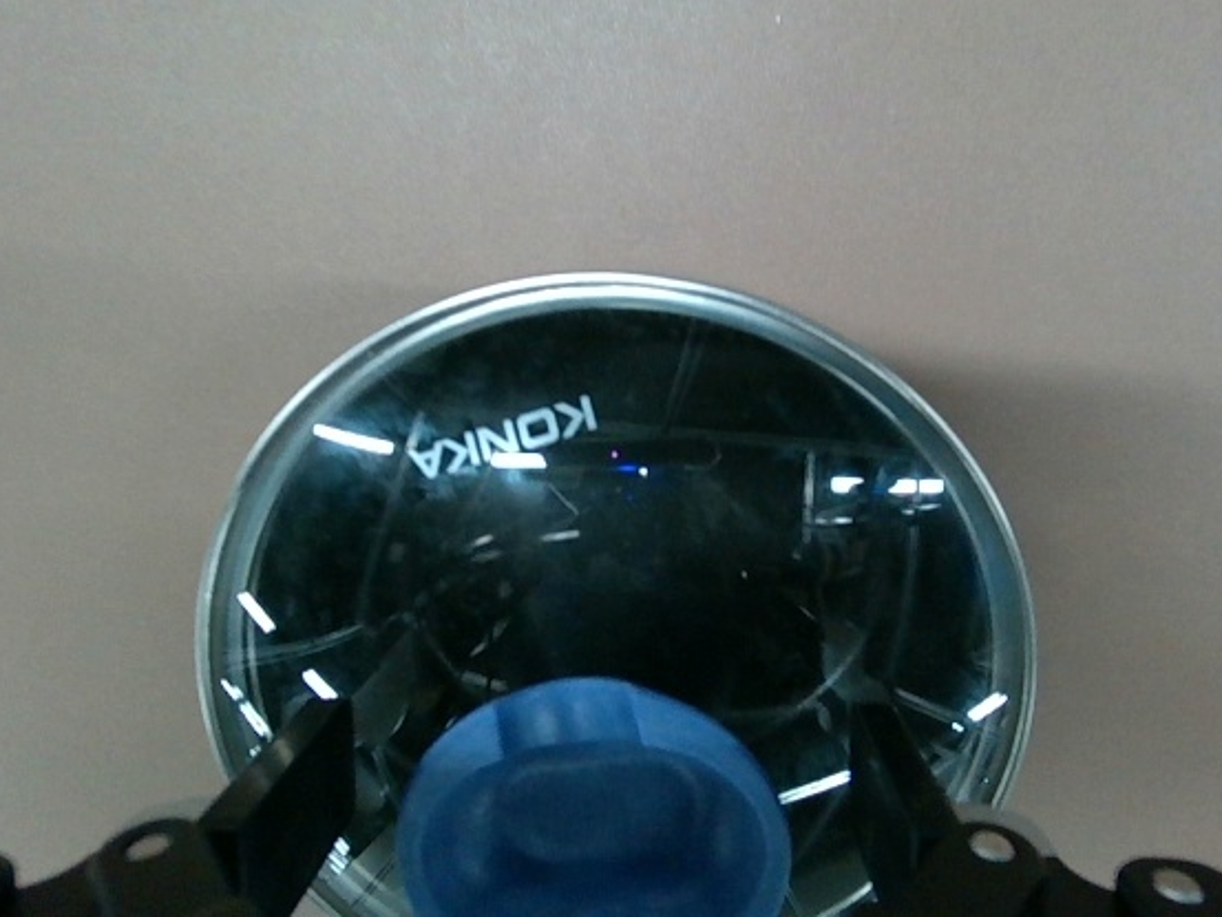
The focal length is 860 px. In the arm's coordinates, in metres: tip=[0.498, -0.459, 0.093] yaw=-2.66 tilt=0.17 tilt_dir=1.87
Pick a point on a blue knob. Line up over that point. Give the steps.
Blue knob: at (595, 803)
Going straight down, the gripper lands at: (604, 720)
Gap right in the image ≈ 0.001 m
Gap up in the image ≈ 0.004 m
Image right, in the arm's axes = (cos(yaw), sin(yaw)) = (cos(-2.66), sin(-2.66)) = (-0.886, -0.463)
Image up, in the arm's axes = (-sin(yaw), cos(yaw)) = (0.463, -0.886)
Move = gap right * image right + gap up * image up = 0.001 * (-0.886, -0.463) + 0.004 * (0.463, -0.886) = (0.001, -0.004) m
Target = tip + move = (0.498, -0.459) + (0.001, -0.004) = (0.499, -0.463) m
Distance to move = sqrt(0.001^2 + (-0.004)^2) = 0.004 m
Lined up to begin with (within 0.02 m)? 0.004 < 0.02, so yes
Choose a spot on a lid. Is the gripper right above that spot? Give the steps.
Lid: at (619, 586)
Going straight down, the gripper lands at: (604, 720)
Gap right in the image ≈ 0.002 m
Gap up in the image ≈ 0.018 m
Image right, in the arm's axes = (cos(yaw), sin(yaw)) = (cos(-2.66), sin(-2.66)) = (-0.886, -0.463)
Image up, in the arm's axes = (-sin(yaw), cos(yaw)) = (0.463, -0.886)
Move = gap right * image right + gap up * image up = 0.002 * (-0.886, -0.463) + 0.018 * (0.463, -0.886) = (0.007, -0.017) m
Target = tip + move = (0.498, -0.459) + (0.007, -0.017) = (0.505, -0.476) m
Distance to move = sqrt(0.007^2 + (-0.017)^2) = 0.018 m
Lined up (within 0.02 m)? 0.018 < 0.02, so yes
